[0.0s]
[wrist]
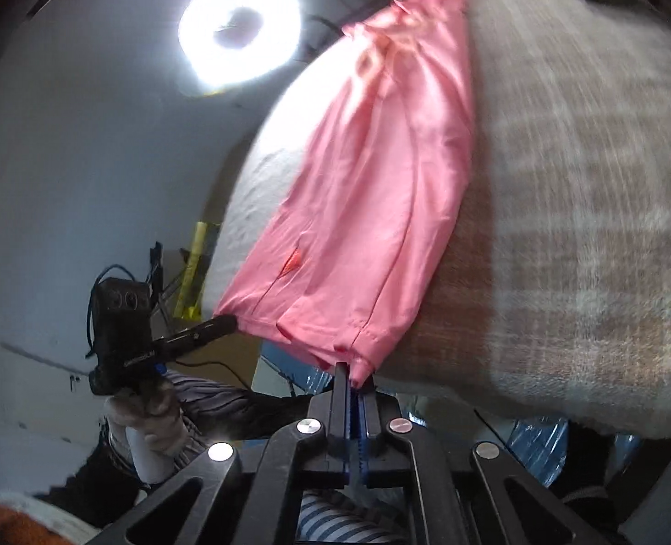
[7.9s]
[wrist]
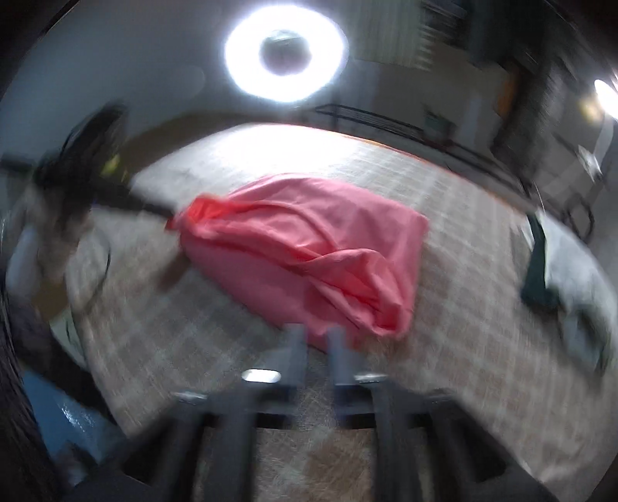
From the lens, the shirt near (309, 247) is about 22.1 cm away.
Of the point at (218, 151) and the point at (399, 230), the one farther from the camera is the point at (218, 151).
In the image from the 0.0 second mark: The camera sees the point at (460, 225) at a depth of 14.6 cm.
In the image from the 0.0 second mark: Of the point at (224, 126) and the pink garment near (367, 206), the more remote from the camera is the point at (224, 126).
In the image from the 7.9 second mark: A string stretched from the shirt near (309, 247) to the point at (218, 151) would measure 38.9 cm.
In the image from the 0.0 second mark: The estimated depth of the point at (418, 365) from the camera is 14.2 cm.
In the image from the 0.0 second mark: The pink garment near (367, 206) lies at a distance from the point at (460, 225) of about 7.0 cm.
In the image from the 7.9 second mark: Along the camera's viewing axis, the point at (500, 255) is 26.2 cm out.
